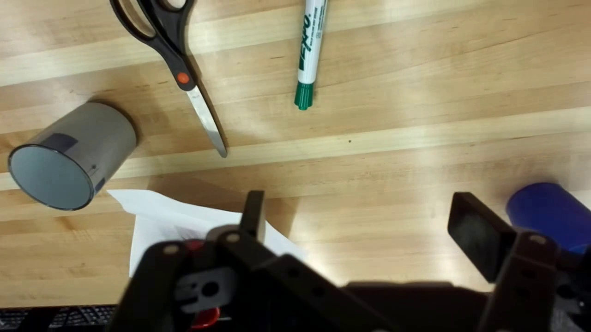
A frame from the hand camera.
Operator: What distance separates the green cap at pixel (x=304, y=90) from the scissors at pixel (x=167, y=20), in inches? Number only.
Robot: 5.3
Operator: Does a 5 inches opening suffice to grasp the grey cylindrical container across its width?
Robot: Yes
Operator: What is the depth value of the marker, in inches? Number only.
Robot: 10.8
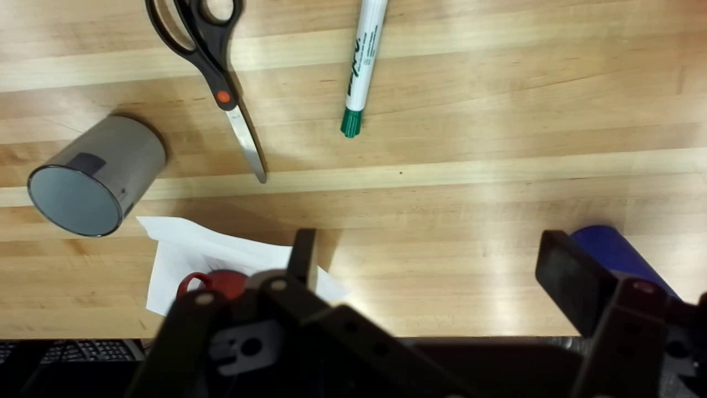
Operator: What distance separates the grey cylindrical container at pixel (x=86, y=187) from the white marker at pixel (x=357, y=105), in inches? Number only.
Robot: 8.8
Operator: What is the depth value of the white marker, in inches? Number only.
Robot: 13.6
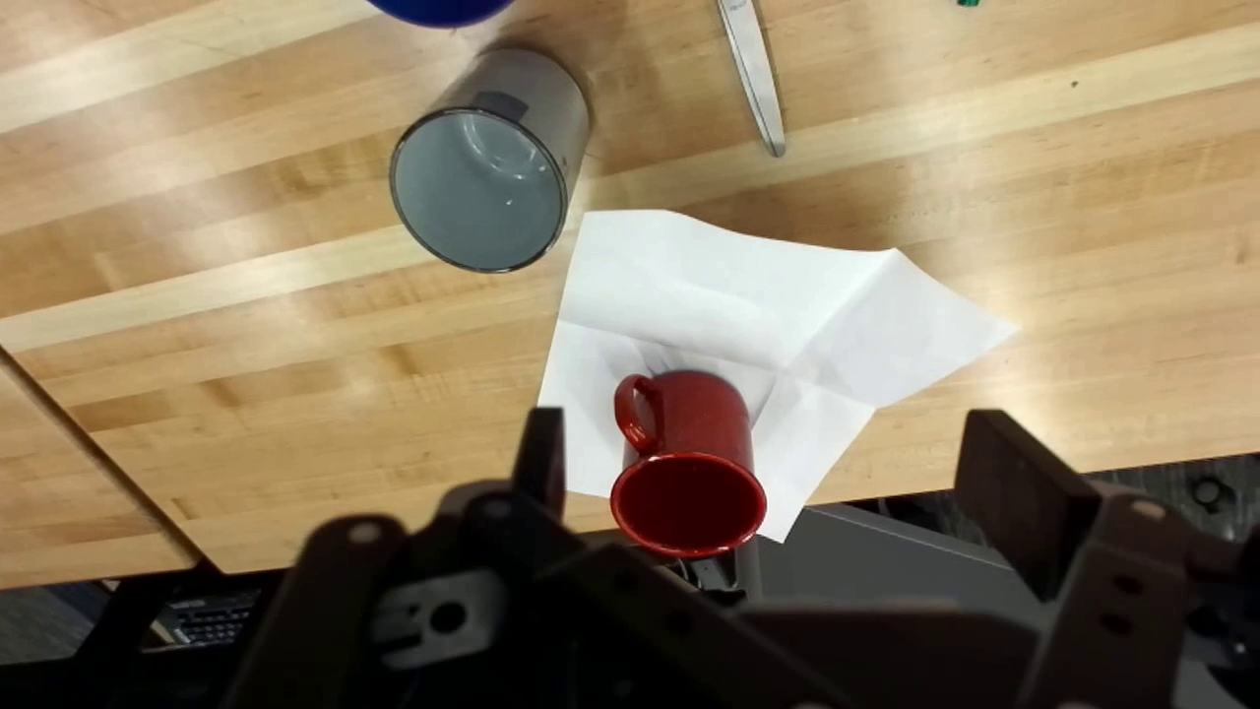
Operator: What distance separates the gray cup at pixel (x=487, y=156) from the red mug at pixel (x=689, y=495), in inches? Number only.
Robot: 10.4
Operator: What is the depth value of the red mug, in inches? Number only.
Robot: 18.3
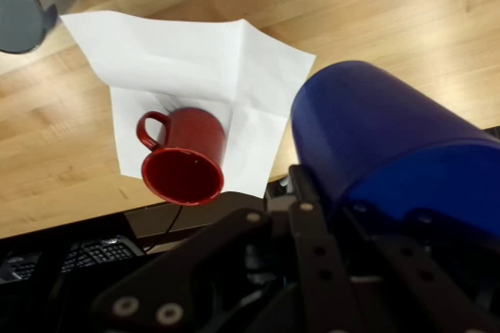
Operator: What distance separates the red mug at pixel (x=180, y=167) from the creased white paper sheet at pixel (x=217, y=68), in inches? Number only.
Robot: 5.6
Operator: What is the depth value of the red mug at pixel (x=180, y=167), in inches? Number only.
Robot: 17.7
